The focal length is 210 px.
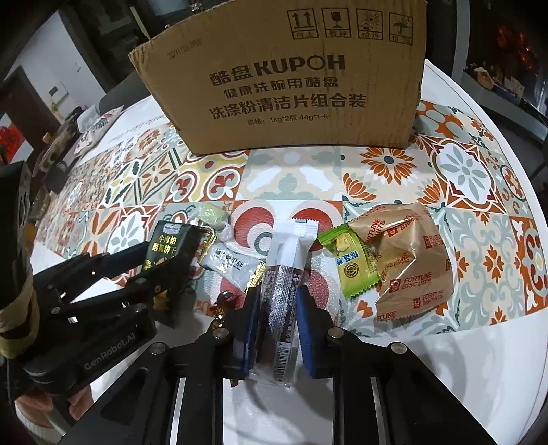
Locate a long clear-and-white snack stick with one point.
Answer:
[284,284]

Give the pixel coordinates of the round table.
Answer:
(507, 342)

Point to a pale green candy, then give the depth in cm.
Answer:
[212,214], 16.7 cm

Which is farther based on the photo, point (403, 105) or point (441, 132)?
point (441, 132)

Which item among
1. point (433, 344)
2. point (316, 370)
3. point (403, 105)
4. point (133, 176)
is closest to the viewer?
point (316, 370)

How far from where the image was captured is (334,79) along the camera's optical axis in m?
0.12

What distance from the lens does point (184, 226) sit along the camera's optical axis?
15.7 centimetres

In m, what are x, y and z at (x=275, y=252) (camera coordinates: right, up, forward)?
(-0.001, -0.011, 0.131)

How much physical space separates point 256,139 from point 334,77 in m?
0.10

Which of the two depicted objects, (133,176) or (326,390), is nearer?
(326,390)

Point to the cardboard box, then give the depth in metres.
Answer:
(291,85), 0.130 metres

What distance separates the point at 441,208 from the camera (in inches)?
5.24

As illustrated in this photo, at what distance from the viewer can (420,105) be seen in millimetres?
195

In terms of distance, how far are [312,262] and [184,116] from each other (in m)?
0.18

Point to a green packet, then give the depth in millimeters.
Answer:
(352, 264), 123 millimeters

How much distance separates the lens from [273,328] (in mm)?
109

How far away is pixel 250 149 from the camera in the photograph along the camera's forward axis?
20.8cm

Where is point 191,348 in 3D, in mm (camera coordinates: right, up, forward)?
(-32, -43, 68)

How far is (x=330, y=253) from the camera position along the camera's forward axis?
141 millimetres

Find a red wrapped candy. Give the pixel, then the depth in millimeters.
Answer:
(226, 300), 133 millimeters

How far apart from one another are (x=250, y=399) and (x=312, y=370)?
0.08m

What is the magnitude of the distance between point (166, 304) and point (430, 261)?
0.18 metres

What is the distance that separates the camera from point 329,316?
0.300 ft
